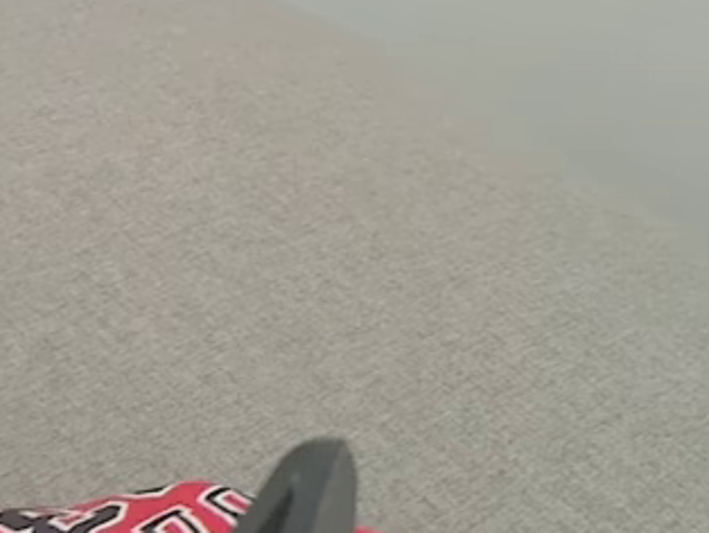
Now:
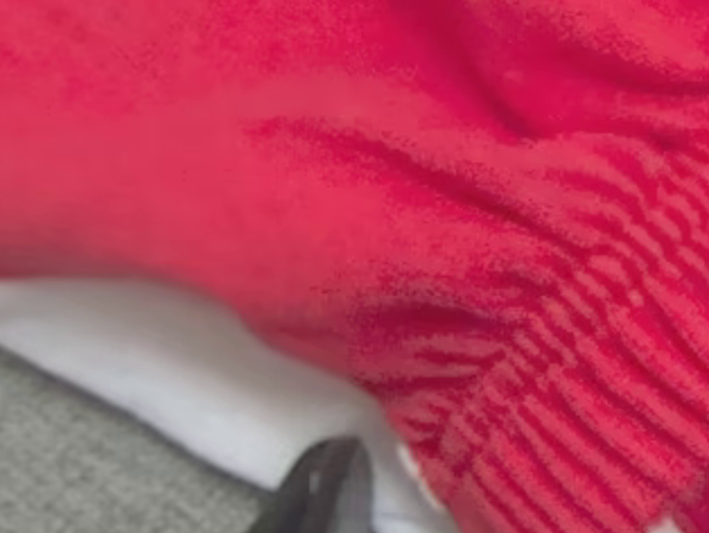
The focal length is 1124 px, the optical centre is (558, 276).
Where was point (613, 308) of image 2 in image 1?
out of view
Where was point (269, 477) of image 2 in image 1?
out of view
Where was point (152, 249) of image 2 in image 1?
out of view
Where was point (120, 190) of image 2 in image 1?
out of view
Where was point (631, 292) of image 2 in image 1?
out of view
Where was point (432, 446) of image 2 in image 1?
out of view
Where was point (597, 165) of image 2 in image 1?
out of view
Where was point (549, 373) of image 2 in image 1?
out of view
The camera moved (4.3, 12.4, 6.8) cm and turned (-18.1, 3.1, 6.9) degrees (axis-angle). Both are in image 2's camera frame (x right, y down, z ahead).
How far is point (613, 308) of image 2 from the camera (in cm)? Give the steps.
In image 1: out of view, so can't triangulate
Estimated depth ≈ 8.0 cm
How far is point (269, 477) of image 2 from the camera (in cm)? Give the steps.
In image 1: out of view, so can't triangulate
Estimated depth ≈ 10.7 cm
